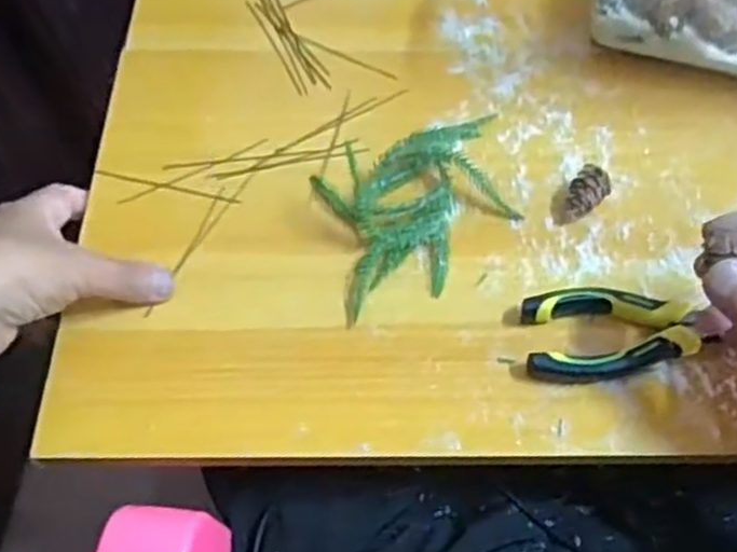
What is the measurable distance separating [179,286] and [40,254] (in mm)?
77

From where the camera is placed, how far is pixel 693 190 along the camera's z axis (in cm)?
51.3

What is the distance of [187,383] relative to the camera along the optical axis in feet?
1.545

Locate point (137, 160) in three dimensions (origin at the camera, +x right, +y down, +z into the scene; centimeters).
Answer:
(-14.3, -7.1, 56.0)

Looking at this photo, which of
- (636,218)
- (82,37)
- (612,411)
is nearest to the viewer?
(612,411)

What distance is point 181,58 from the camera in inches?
23.57

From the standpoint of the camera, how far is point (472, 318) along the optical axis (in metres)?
0.479

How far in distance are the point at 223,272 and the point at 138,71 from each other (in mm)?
172

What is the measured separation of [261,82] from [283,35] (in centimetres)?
4.5

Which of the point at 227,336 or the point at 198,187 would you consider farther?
the point at 198,187

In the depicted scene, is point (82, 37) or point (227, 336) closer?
point (227, 336)

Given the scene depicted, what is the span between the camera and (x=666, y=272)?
0.484m

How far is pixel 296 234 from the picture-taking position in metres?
0.520

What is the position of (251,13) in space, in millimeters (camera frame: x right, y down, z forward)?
(-77, -180, 618)

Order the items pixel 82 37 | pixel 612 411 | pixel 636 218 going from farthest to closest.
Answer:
pixel 82 37
pixel 636 218
pixel 612 411

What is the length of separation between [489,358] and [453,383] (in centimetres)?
2.6

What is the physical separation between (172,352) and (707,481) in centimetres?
34.2

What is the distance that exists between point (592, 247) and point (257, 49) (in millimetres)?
270

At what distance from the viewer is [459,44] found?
59.4 cm

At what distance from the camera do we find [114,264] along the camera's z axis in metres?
0.480

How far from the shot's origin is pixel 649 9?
1.753 ft

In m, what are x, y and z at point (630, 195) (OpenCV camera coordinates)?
(0.166, -0.050, 0.515)
